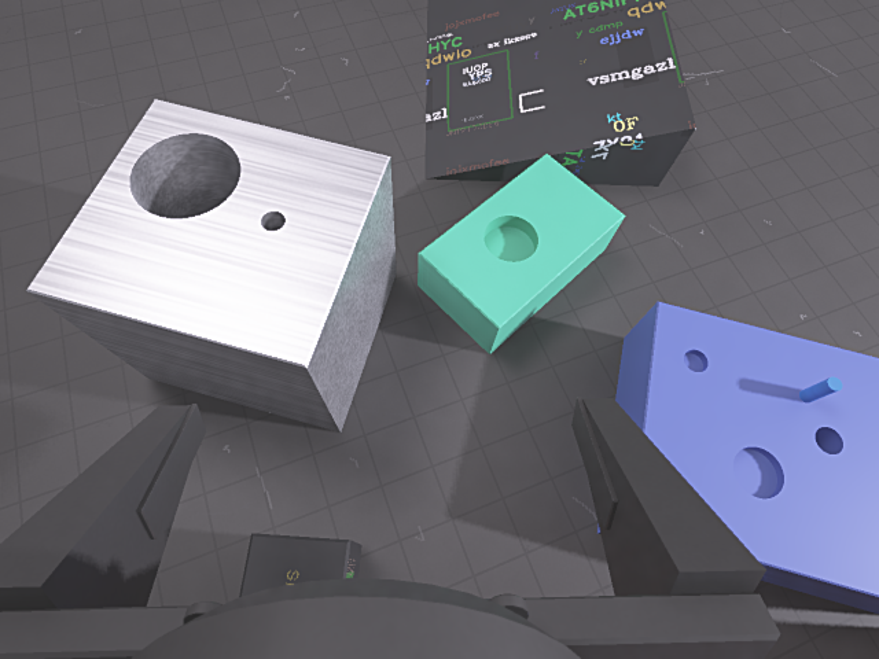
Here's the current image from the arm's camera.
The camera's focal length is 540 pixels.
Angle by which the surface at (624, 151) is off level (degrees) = 90°
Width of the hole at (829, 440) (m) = 0.01 m
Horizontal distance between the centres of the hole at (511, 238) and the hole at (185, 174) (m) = 0.10 m
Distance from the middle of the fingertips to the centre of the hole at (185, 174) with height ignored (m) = 0.10 m
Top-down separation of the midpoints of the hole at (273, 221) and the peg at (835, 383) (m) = 0.17 m
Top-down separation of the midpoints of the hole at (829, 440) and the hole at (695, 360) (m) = 0.05 m
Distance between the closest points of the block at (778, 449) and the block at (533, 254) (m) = 0.03 m
